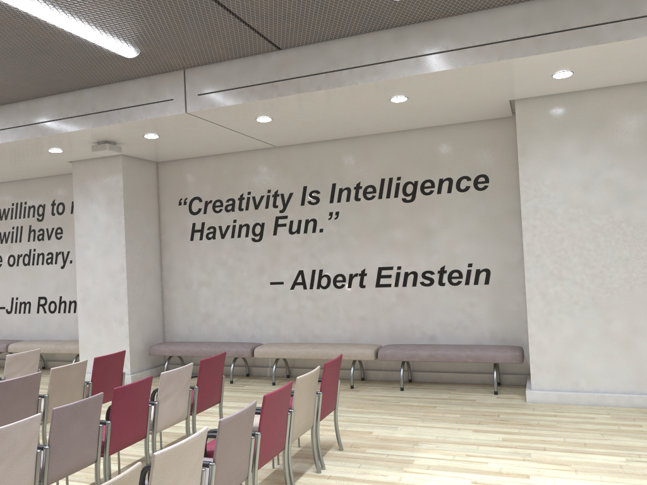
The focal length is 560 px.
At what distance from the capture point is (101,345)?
874cm

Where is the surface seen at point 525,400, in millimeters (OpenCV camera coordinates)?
(2349, 1835, 6519)

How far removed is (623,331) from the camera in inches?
241

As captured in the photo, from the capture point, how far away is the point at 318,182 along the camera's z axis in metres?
8.36

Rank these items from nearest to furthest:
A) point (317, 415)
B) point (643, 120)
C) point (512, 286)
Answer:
point (317, 415) < point (643, 120) < point (512, 286)

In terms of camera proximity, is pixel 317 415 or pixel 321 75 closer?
pixel 317 415

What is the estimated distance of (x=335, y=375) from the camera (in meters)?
4.95

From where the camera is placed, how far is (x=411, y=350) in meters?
7.29

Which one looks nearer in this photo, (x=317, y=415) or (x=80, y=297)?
(x=317, y=415)

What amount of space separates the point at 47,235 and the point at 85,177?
213 centimetres

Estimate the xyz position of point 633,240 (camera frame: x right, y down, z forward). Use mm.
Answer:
(3373, -23, 6098)

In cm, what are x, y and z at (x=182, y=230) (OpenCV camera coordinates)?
(-233, -20, 923)

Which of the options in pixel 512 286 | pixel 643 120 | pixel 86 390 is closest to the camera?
pixel 86 390

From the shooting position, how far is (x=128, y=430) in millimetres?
4324

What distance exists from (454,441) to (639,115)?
4.01 m

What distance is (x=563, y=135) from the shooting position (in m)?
6.36

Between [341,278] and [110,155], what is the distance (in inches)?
158

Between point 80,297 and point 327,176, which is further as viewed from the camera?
point 80,297

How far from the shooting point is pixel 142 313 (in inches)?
349

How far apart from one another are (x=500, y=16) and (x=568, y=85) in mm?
1409

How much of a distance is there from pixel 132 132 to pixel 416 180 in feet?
12.6

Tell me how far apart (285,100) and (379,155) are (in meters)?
2.32

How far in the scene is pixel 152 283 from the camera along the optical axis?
30.0ft
